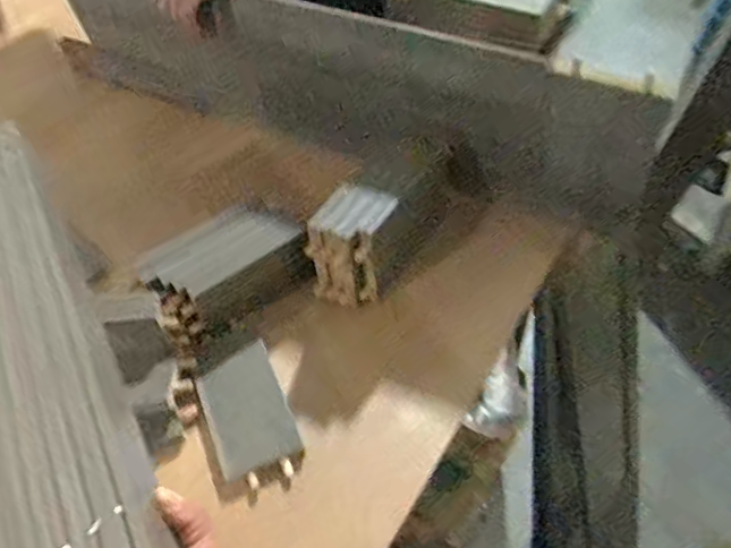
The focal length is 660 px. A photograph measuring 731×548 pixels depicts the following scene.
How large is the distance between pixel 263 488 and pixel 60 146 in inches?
27.90

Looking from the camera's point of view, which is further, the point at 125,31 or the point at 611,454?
the point at 611,454

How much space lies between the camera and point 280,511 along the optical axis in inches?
22.86

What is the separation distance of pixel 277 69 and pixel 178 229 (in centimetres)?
33.2

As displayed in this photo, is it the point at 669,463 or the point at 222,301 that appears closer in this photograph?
the point at 222,301

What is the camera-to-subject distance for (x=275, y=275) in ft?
2.26

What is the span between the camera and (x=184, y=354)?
2.190ft

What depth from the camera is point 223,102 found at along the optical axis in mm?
907

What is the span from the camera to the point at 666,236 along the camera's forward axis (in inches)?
27.20

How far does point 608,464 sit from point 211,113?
0.88m

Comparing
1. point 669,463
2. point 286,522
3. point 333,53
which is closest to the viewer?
point 286,522

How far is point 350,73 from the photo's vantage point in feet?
2.55

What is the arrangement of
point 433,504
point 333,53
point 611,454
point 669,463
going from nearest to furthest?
point 333,53
point 611,454
point 433,504
point 669,463

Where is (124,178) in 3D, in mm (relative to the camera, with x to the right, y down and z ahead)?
(-380, -151, 1032)

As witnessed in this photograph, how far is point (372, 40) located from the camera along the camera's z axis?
73.3 cm

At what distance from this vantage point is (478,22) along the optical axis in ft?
8.30

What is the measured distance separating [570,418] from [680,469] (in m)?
0.66

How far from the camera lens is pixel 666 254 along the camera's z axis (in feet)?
2.39

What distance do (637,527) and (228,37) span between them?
44.53 inches

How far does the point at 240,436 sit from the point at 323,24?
0.48 metres

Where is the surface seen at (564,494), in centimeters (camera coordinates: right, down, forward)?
(37.0, 40.8, 121.5)

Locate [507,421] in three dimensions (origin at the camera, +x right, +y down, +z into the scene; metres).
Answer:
(0.233, 0.243, 1.080)

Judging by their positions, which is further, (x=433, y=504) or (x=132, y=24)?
(x=433, y=504)
